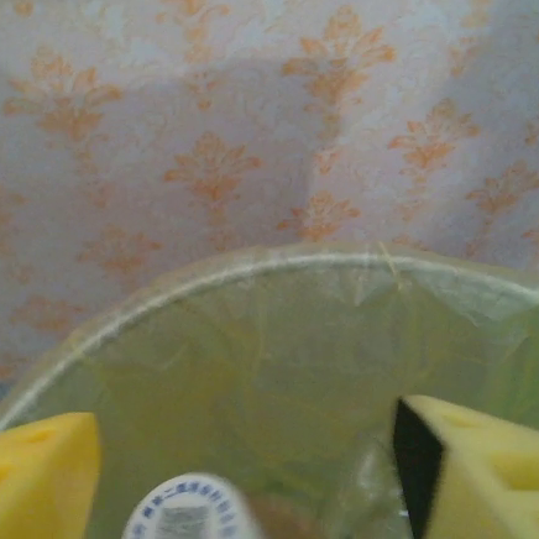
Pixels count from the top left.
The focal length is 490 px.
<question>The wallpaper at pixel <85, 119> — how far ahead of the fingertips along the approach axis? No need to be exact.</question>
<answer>0.19 m from the fingertips.</answer>
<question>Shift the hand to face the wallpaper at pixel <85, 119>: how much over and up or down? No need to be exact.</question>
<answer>0.08 m to the left and 0.02 m up to line up with the wallpaper at pixel <85, 119>.</answer>
